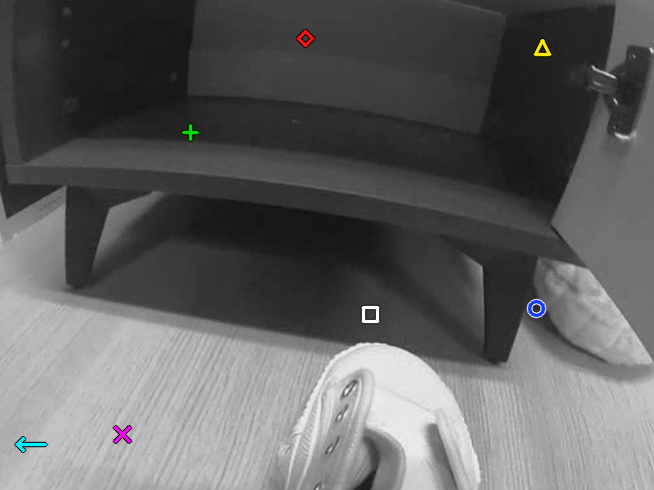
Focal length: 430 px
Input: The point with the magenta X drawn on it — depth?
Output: about 18.7 cm
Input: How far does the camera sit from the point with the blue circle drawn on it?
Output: about 34.1 cm
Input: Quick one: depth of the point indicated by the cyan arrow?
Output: about 16.5 cm
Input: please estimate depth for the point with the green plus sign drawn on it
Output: about 29.1 cm
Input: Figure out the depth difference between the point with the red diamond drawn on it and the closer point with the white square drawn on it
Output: about 11.7 cm
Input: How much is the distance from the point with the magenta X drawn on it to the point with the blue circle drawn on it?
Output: about 33.6 cm
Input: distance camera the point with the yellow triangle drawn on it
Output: about 27.8 cm
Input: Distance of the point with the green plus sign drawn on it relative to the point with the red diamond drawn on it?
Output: about 22.3 cm
